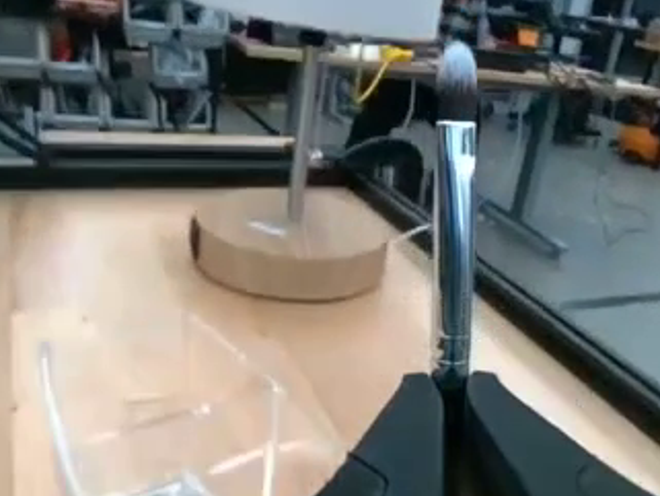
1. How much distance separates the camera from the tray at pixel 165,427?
31.3 cm
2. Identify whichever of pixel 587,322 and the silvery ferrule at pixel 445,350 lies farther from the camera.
pixel 587,322
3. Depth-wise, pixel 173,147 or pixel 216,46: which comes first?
pixel 173,147
